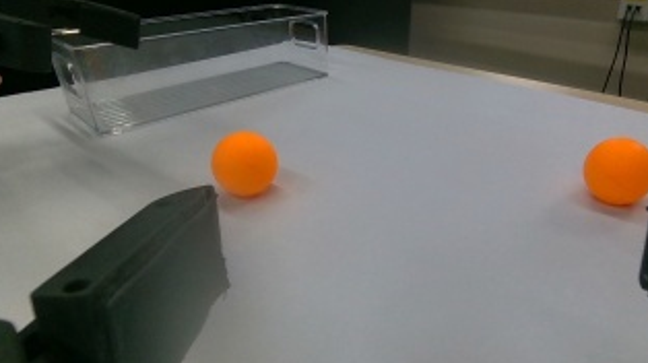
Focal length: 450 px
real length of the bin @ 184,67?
0.257 m
